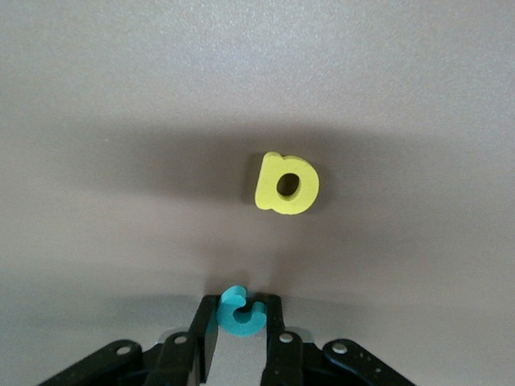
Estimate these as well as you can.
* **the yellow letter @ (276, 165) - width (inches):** 1.0
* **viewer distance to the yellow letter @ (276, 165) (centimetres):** 12.7
